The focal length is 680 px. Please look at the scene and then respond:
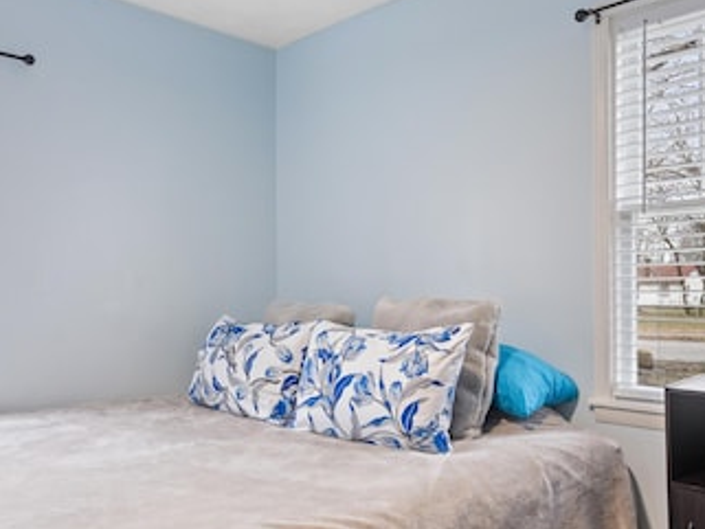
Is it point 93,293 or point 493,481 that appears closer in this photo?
point 493,481

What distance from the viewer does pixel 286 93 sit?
3.87 meters

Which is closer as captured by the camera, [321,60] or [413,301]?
[413,301]

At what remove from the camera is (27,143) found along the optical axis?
2.90 meters

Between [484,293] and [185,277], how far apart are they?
1.53 metres

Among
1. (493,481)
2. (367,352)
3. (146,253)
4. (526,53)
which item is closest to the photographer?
(493,481)

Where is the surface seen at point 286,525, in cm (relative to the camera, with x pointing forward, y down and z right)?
(144, 57, -14)

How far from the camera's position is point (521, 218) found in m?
2.78

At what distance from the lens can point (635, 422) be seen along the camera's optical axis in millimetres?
2437

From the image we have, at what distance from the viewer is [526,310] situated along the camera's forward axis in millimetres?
2750

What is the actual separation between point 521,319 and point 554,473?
819 mm

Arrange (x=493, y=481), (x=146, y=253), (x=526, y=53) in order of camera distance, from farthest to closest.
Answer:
(x=146, y=253), (x=526, y=53), (x=493, y=481)

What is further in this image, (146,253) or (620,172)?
(146,253)

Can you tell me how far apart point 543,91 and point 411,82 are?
2.26 feet

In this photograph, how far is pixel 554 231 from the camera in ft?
8.81

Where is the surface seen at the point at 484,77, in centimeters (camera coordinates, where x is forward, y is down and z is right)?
(292, -79, 55)

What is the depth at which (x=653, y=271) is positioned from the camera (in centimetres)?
250

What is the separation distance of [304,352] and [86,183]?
1.33m

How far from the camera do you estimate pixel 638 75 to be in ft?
8.32

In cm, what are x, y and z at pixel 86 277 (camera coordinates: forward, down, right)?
(308, 6, -124)

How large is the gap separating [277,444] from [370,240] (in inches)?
54.8

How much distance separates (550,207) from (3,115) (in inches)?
91.0

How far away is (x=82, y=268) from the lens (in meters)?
3.07
